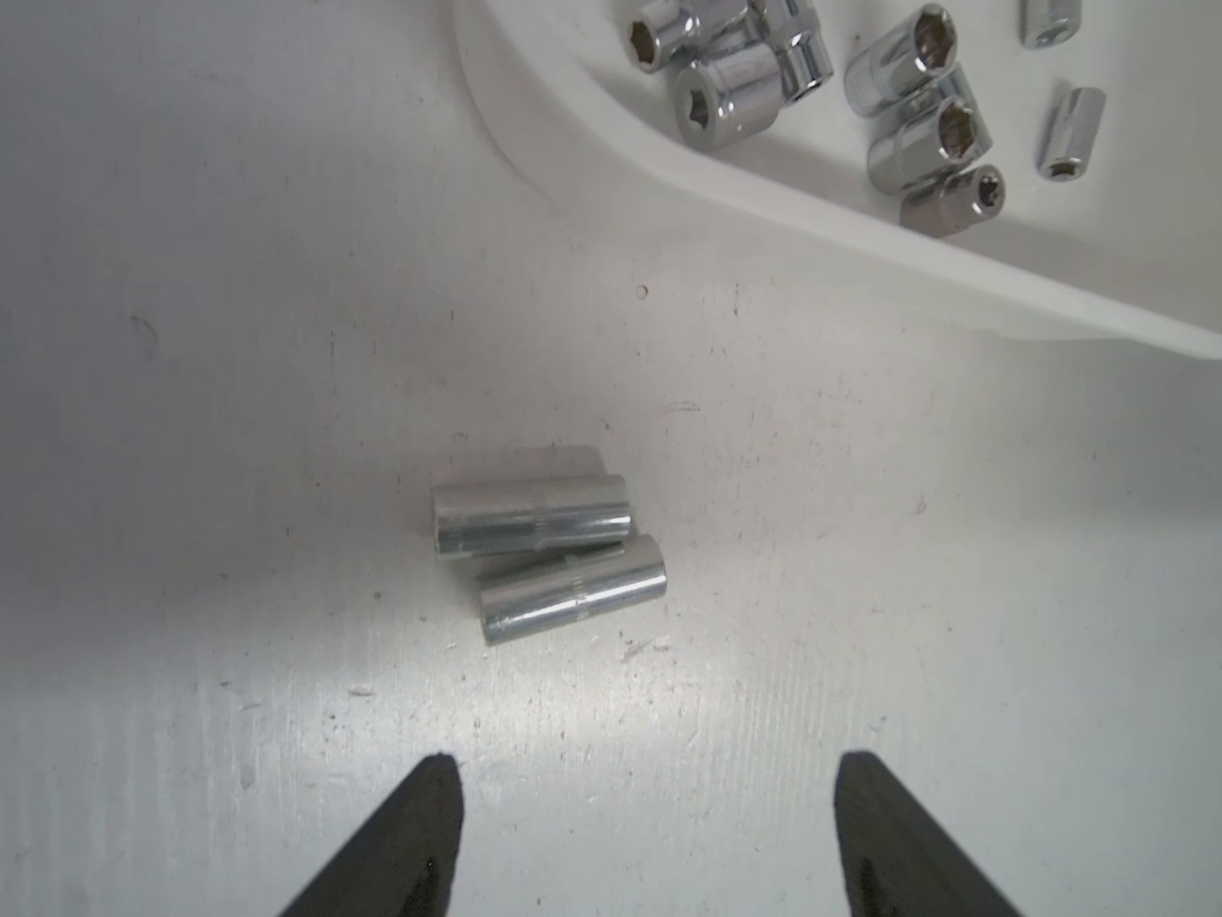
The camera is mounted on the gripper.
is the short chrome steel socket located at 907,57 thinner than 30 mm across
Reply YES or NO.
YES
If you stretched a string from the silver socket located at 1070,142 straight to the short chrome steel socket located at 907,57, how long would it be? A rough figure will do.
roughly 90 mm
